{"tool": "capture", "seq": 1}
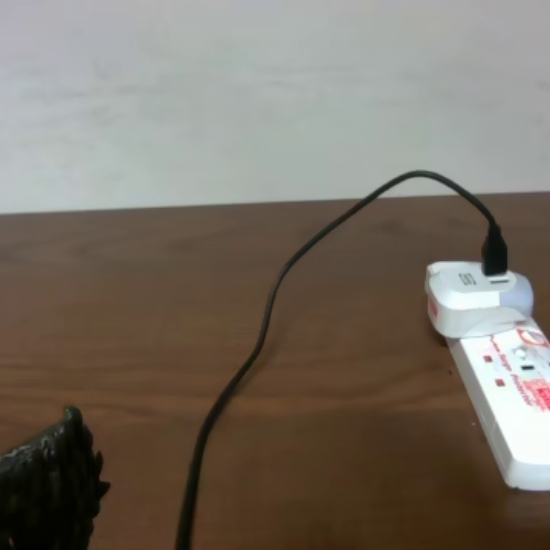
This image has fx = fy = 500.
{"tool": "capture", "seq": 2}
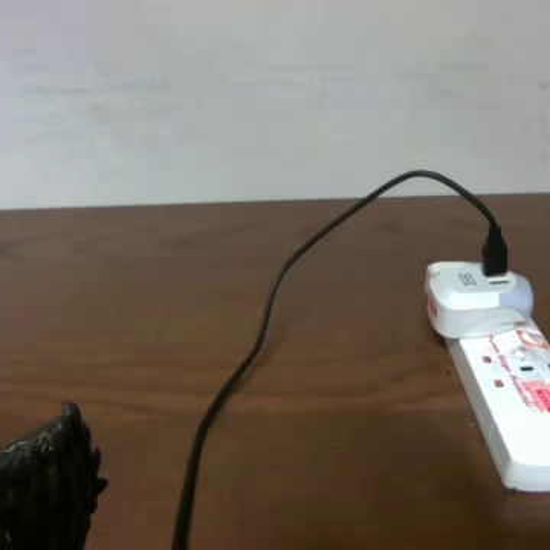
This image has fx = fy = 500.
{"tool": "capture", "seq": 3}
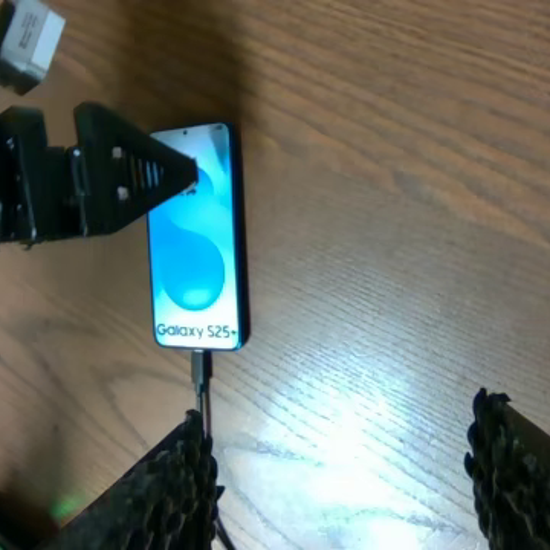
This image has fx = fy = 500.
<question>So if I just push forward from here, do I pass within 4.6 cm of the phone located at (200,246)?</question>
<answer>no</answer>
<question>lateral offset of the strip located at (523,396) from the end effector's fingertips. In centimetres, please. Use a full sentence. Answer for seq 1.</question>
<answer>The lateral shift required before the jaws line up with the strip located at (523,396) is 11.7 cm right.</answer>
